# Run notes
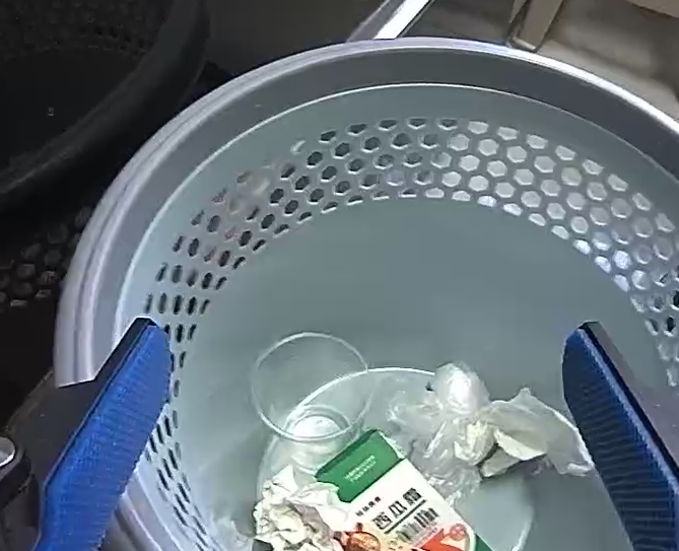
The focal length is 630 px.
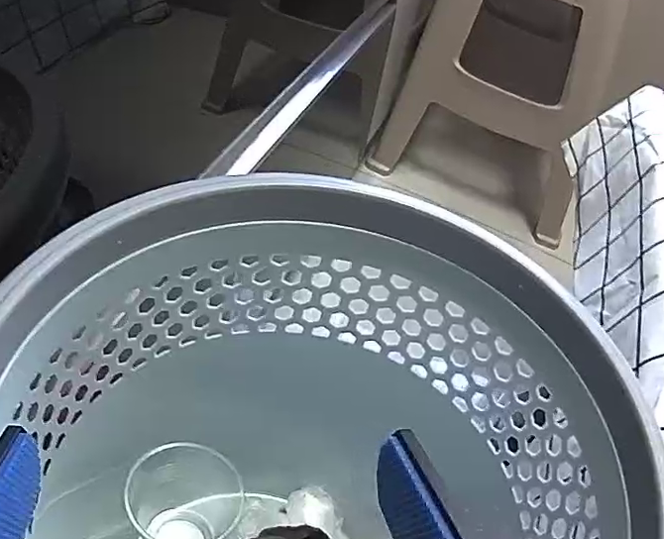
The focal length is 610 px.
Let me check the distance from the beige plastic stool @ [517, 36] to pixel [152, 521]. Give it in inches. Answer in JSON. {"value_in": 31.9}
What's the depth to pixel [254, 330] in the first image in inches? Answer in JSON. {"value_in": 12.8}
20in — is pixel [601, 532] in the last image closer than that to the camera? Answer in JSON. {"value": true}
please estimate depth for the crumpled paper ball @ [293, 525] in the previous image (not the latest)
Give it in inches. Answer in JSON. {"value_in": 13.3}
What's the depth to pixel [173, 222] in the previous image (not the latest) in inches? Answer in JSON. {"value_in": 9.1}
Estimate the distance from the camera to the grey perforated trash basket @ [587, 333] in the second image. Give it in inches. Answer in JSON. {"value_in": 9.4}
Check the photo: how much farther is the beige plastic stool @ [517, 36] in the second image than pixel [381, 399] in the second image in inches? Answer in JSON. {"value_in": 20.2}
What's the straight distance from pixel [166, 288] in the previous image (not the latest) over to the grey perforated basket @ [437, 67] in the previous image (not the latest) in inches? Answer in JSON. {"value_in": 5.9}
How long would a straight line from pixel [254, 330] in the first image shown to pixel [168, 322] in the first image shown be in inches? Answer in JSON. {"value_in": 3.3}
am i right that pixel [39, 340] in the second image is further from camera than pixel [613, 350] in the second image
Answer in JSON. {"value": false}
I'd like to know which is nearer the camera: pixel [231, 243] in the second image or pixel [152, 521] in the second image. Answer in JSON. {"value": "pixel [231, 243] in the second image"}
